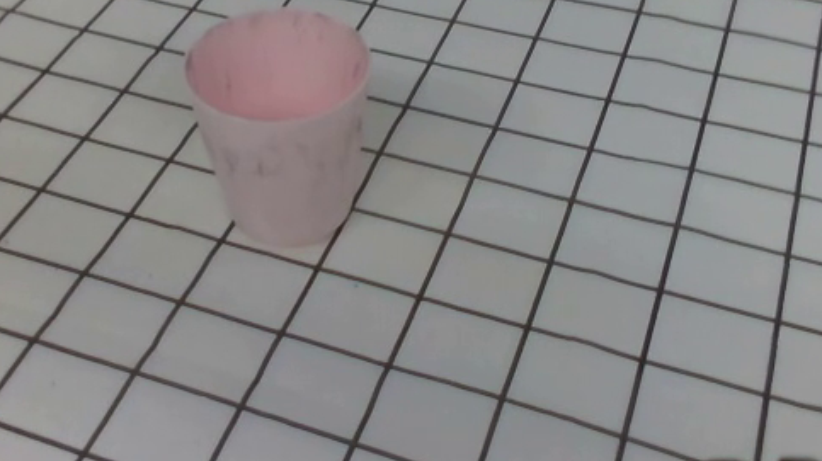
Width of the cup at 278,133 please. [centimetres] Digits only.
7.0

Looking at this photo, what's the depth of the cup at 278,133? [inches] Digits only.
16.4

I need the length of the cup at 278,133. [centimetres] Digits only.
10.9

